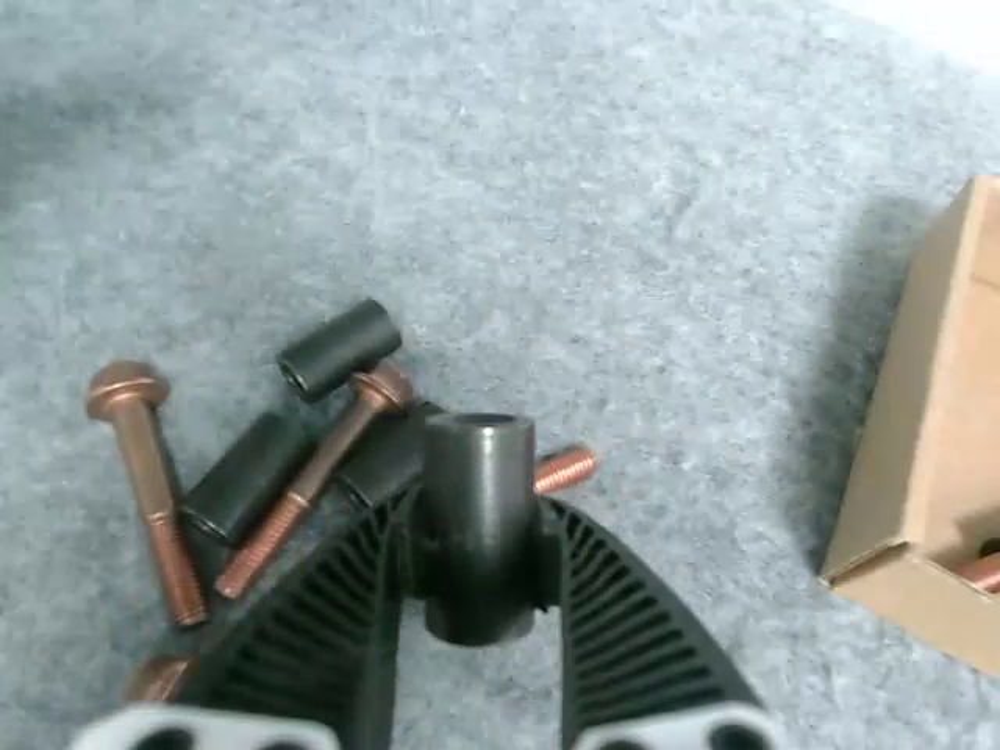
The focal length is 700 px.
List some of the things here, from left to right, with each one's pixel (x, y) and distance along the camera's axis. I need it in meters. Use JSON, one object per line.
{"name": "copper bolt", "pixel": [125, 394], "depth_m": 0.189}
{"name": "copper bolt", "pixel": [160, 678], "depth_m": 0.157}
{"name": "copper bolt", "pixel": [386, 388], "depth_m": 0.197}
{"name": "copper bolt", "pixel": [569, 467], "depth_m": 0.201}
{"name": "cardboard box", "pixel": [922, 496], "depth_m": 0.171}

